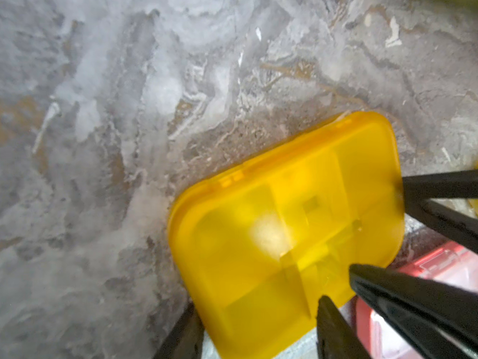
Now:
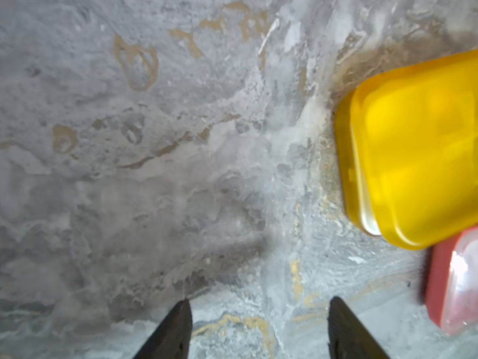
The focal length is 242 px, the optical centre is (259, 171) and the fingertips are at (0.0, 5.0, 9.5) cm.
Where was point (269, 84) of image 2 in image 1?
[63, 187]
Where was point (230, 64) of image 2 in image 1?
out of view
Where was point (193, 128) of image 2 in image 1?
out of view
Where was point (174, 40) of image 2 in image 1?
out of view
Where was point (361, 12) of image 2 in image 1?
[192, 72]
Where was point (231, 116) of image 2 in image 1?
[6, 242]
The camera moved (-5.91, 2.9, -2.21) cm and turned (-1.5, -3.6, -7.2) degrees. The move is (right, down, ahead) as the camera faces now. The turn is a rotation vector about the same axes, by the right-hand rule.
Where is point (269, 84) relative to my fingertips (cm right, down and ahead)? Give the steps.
In image 1: (63, 187)
Lens distortion: small
Corrected for the turn = (63, 187) rotated by (1.5, 3.6, 7.2) degrees = (87, 157)
Disparity in x = 87 - 269 = -182 px
Pixels from centre = 87 - 259 = -172 px
Depth = (focal length * move right - pixels from centre * move ahead) / disparity = (242 * (-5.91) - (-172) * (-2.21)) / (-182) = (-1430.22 - 380.12) / (-182) = -1810.34 / (-182) = 9.9 cm
Right of the camera ~ 0.4 cm
Down from the camera ~ -3.3 cm
From the fingertips = (right, down, depth) - fingertips = (0.4, -3.3, 9.9) - (0.0, 5.0, 9.5) = (0.4, -8.3, 0.4) cm
If I closed now, would that point be between the fingertips? no
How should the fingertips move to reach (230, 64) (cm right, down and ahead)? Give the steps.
In image 1: out of view, so can't triangulate
Depth by eye ~ 9.2 cm
Right of the camera ~ -1.1 cm
Down from the camera ~ -3.8 cm
From the fingertips = (right, down, depth) - fingertips = (-1.1, -3.8, 9.2) - (0.0, 5.0, 9.5) = (-1.1, -8.8, -0.3) cm
If I closed now, would that point be between the fingertips? no
